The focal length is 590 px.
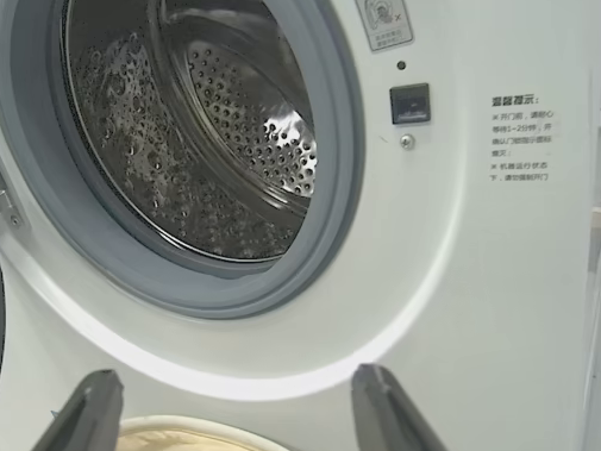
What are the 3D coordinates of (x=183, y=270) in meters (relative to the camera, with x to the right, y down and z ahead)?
(-0.111, 0.042, 0.547)

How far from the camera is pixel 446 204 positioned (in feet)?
1.196

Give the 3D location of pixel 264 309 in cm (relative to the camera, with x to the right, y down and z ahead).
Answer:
(-3.0, 6.9, 47.9)

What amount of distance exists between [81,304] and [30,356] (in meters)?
0.119

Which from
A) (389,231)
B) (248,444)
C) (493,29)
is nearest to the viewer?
(493,29)

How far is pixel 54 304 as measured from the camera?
1.892 feet

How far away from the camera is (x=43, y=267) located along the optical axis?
575 mm

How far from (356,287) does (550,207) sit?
146 millimetres

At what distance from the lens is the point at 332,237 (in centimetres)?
41.4

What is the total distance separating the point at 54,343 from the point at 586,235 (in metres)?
0.520

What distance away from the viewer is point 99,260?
531 millimetres

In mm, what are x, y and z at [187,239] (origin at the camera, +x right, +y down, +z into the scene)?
(-115, 14, 586)

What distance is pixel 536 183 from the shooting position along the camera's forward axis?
0.330 meters

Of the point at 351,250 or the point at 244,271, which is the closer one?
the point at 351,250

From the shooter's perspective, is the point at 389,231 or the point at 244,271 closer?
the point at 389,231

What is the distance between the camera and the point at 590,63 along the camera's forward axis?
11.71 inches

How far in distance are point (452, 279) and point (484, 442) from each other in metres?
0.137

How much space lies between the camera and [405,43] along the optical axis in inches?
13.48

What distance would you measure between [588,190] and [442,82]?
0.311 feet

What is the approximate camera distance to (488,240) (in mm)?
354

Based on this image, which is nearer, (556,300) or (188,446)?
(556,300)

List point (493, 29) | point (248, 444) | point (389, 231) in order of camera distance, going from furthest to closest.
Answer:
point (248, 444), point (389, 231), point (493, 29)

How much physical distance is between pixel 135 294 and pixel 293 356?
0.165m
